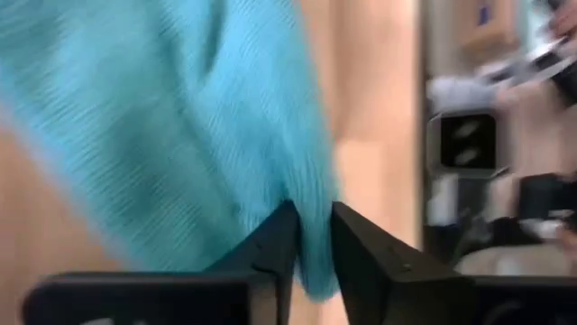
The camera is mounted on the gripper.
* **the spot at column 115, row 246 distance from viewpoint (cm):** 9.0
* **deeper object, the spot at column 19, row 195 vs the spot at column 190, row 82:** spot at column 190, row 82
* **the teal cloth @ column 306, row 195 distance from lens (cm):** 10.1
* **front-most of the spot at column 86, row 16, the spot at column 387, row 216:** spot at column 86, row 16
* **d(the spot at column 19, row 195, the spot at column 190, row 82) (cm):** 6.0
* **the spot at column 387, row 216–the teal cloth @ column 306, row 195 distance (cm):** 11.8
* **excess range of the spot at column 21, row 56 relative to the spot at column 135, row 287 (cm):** 4.4
